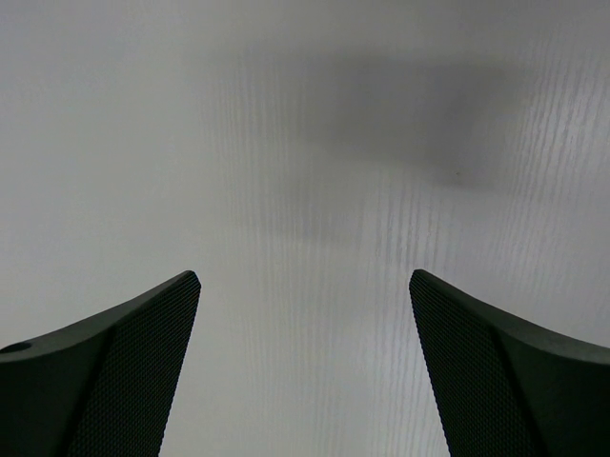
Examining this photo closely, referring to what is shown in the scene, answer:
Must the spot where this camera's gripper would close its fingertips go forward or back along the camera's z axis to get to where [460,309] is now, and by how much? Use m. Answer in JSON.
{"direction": "back", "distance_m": 0.048}

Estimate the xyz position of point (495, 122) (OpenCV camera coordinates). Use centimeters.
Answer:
(8.6, -5.1, 16.8)

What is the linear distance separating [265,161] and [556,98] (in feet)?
0.473

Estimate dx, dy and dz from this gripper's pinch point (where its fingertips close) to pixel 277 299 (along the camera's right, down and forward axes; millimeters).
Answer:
(-18, 28, 106)

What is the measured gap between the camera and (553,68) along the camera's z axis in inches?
6.02

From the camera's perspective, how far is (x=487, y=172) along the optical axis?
177mm

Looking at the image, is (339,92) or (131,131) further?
(131,131)

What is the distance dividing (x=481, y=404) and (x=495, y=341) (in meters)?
0.019

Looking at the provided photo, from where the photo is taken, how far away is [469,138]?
0.174 metres

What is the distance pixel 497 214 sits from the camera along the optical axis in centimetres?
18.3

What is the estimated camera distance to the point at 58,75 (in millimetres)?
247

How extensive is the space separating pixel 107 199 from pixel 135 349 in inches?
8.50

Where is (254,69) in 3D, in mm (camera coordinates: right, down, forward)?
(-27, -88, 197)

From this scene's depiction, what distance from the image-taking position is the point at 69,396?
0.228 feet

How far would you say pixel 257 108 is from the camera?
205mm

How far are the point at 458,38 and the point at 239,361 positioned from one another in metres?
0.260

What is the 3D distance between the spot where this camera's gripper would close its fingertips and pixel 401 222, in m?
0.079

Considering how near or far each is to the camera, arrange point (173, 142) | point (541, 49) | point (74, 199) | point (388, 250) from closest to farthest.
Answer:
point (541, 49) < point (388, 250) < point (173, 142) < point (74, 199)

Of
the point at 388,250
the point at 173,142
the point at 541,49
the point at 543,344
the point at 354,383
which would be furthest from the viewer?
the point at 354,383

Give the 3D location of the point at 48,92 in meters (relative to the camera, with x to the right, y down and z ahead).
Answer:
(-0.180, -0.098, 0.256)

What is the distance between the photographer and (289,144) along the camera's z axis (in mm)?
207

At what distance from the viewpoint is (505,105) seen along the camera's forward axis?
0.164 m

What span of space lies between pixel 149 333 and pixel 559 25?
0.617ft

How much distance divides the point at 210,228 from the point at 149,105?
8.6 centimetres

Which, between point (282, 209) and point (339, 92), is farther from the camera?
point (282, 209)

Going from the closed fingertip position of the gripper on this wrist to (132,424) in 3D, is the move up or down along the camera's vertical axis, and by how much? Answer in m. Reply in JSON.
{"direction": "down", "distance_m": 0.031}

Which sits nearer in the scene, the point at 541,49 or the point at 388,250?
the point at 541,49
